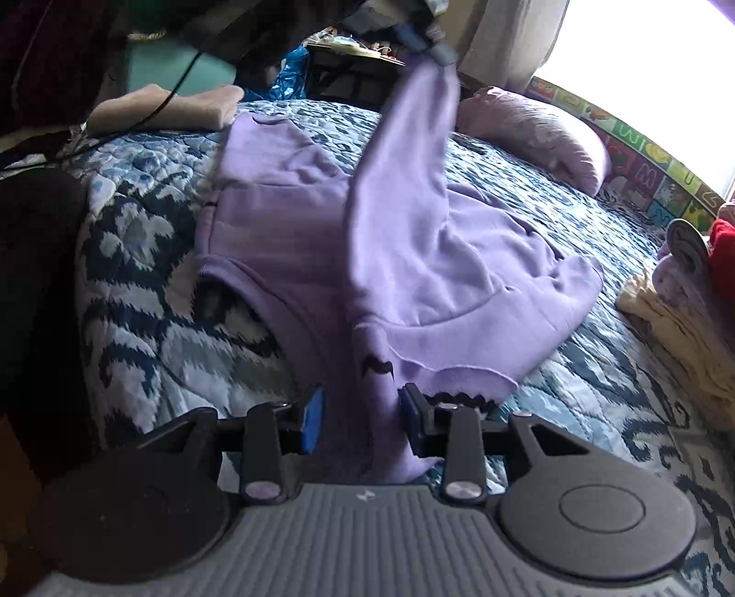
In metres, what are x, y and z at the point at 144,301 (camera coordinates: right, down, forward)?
(-0.146, -0.005, 0.194)

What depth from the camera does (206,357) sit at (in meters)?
0.180

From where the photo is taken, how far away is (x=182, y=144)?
38.2 centimetres

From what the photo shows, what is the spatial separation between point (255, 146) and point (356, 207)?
0.285 metres

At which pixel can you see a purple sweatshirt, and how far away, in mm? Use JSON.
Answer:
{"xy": [460, 257], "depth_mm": 274}

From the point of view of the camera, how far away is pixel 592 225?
0.736m

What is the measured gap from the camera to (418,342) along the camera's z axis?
185 mm

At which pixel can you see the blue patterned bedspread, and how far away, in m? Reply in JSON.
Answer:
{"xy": [152, 331], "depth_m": 0.183}

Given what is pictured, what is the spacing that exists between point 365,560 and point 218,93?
67.9 cm

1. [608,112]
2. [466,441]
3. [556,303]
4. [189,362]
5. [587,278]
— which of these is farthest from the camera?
[608,112]

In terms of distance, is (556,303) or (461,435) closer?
(461,435)

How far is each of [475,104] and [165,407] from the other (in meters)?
1.533

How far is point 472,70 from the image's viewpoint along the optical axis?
152.5cm

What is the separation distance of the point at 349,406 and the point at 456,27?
2.251 metres

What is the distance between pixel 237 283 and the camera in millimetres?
206

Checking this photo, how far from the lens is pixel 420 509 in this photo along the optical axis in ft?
0.172

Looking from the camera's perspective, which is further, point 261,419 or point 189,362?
point 189,362

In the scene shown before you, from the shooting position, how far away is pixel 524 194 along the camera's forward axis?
2.210 ft

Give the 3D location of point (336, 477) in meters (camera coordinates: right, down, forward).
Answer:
(-0.012, 0.074, 0.138)

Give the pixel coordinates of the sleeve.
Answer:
[404,175]
